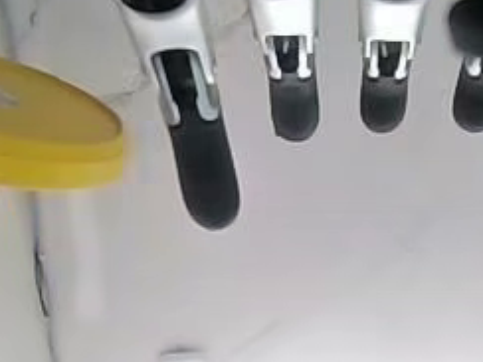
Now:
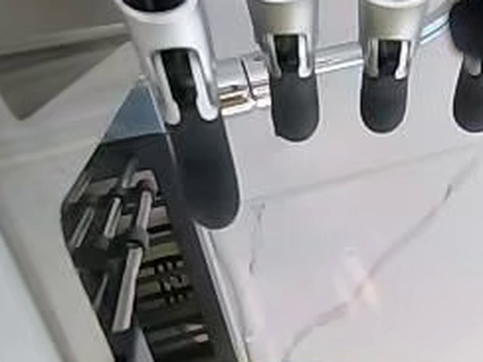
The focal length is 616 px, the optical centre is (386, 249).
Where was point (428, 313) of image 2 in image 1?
hidden
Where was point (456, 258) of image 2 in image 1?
[251, 79]
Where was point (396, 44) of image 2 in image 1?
on the gripper
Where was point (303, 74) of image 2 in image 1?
on the gripper
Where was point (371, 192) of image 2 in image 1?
out of view
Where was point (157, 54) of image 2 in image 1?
on the gripper
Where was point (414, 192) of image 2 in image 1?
out of view
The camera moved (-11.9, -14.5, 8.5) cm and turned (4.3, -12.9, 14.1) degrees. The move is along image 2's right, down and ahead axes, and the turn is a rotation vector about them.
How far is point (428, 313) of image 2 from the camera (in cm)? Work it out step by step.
Match in image 1: hidden, so can't triangulate
Depth by eye ≈ 78.5 cm
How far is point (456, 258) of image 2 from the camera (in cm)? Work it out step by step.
Match in image 1: (251, 79)
Lens distortion: small
With the camera's turn undone = (251, 79) rotated by (-4.3, 12.9, -14.1) degrees = (362, 151)
Shift in y = 151 - 258 = -107 px
Pixels from centre = 151 - 249 = -98 px
Depth = (focal length * move down - pixels from centre * move ahead) / shift = (616 * (-14.5) - (-98) * 8.5) / (-107) = (-8932 - (-833)) / (-107) = -8099 / (-107) = 75.7 cm
